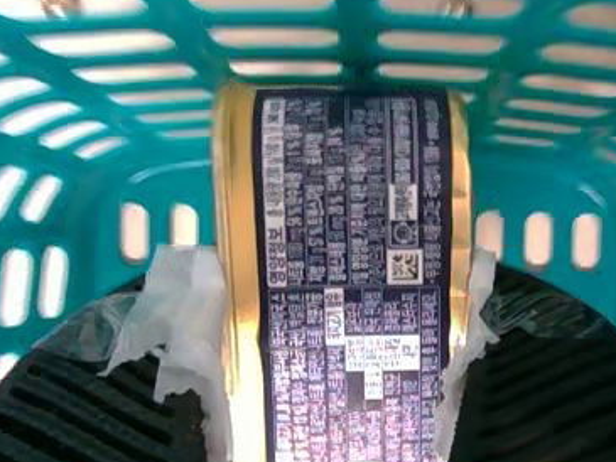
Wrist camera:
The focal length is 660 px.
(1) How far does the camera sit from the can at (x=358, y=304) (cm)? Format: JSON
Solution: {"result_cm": 12.3}
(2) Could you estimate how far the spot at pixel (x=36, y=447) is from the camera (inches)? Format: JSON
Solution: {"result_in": 3.4}
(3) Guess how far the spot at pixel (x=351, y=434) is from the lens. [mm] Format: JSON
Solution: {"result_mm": 125}
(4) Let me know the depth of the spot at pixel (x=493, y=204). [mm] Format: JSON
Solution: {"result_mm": 219}
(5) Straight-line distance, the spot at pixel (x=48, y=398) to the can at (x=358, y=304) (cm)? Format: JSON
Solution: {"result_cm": 5.4}
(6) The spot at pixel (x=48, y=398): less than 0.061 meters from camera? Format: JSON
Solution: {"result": false}
